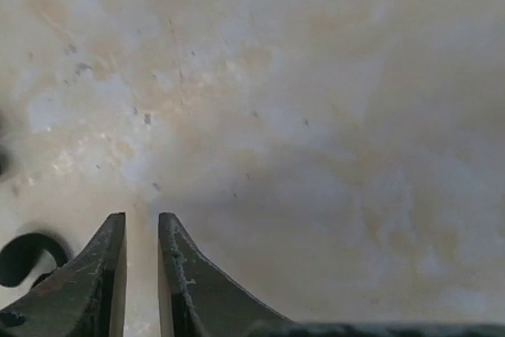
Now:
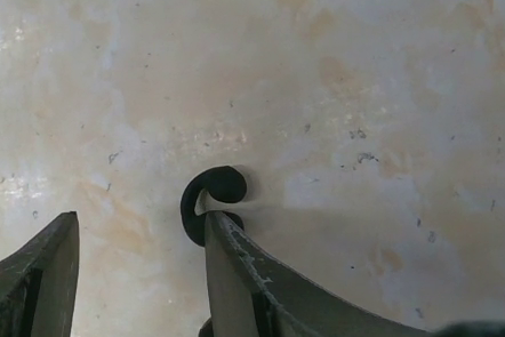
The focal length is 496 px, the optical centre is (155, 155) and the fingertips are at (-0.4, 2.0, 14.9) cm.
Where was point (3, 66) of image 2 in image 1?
out of view
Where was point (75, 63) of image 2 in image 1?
out of view
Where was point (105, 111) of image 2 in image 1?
out of view
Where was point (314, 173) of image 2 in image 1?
[47, 94]
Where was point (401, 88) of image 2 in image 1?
[91, 0]
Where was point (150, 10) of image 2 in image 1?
out of view
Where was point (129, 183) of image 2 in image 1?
out of view
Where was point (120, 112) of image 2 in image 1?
out of view
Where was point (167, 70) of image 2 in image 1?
out of view
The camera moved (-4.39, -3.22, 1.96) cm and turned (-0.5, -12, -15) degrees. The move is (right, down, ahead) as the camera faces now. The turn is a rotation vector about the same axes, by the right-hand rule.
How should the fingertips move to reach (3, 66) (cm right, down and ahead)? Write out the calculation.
Same point in image 1: out of view, so can't triangulate
Estimated depth: about 21.3 cm
Right of the camera = (x - centre x) * depth / focal length = (3 - 155) * 21.3 / 496 = -6.5 cm
Down from the camera = (y - centre y) * depth / focal length = (66 - 155) * 21.3 / 496 = -3.8 cm
From the fingertips = (right, down, depth) - fingertips = (-6.5, -3.8, 21.3) - (-0.4, 2.0, 14.9) = (-6.1, -5.8, 6.4) cm
Between the fingers? no
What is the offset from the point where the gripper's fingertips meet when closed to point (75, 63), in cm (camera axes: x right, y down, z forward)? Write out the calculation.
Same point in image 1: out of view, so can't triangulate
Estimated depth: about 19.5 cm
Right of the camera = (x - centre x) * depth / focal length = (75 - 155) * 19.5 / 496 = -3.1 cm
Down from the camera = (y - centre y) * depth / focal length = (63 - 155) * 19.5 / 496 = -3.6 cm
From the fingertips = (right, down, depth) - fingertips = (-3.1, -3.6, 19.5) - (-0.4, 2.0, 14.9) = (-2.7, -5.6, 4.6) cm
Between the fingers? no
